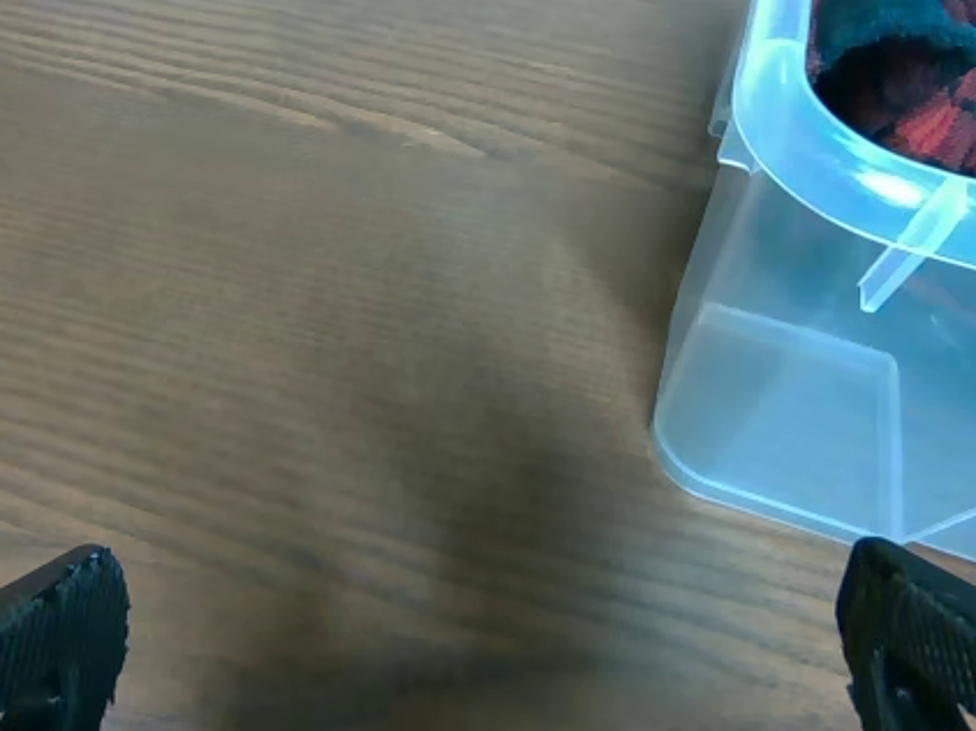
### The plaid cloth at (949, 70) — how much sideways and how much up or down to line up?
About 10.0 centimetres right and 5.0 centimetres up.

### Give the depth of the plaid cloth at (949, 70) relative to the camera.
Maybe 15.3 centimetres.

